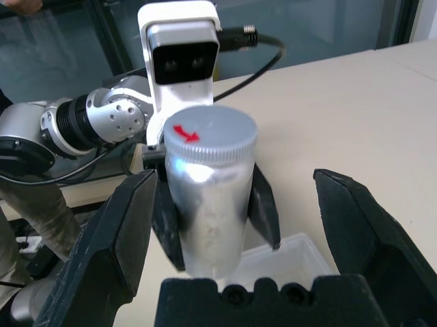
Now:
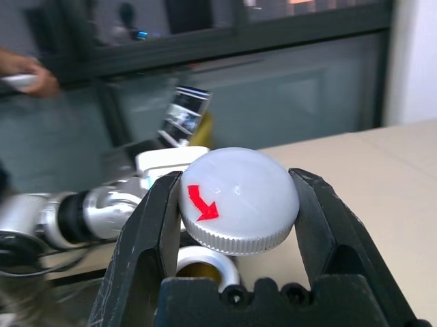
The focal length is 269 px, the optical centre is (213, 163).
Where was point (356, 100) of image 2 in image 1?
[378, 19]
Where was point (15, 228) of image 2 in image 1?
[18, 134]
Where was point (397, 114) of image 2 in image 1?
[423, 34]
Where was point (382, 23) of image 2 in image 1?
out of view
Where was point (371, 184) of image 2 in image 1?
[387, 101]
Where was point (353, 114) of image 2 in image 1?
[372, 36]
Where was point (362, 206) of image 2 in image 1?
[375, 121]
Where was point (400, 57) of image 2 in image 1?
out of view
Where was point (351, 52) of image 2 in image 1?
out of view
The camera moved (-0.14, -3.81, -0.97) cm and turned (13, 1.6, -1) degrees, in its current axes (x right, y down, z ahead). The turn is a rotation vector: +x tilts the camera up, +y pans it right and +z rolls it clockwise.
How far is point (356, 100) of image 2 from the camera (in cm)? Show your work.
In image 1: (378, 19)
Lens distortion: small
With the camera's turn undone = (378, 19) rotated by (-13, -1.6, 1) degrees = (356, 94)
Parallax in y = 94 - 100 = -6 px, too small to triangulate
Depth by eye ≈ 151.2 cm
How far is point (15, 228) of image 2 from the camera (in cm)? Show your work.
In image 1: (18, 134)
Lens distortion: small
With the camera's turn undone = (18, 134) rotated by (-13, -1.6, 1) degrees = (6, 192)
Parallax in y = 192 - 228 = -36 px
Pixels from centre = 192 - 163 = 29 px
Depth = (focal length × move down - pixels from centre × move ahead) / parallax = (269 × (-3.81) - 29 × (-0.97)) / (-36) = (-1024.89 - (-28.13)) / (-36) = -996.76 / (-36) = 27.7 cm
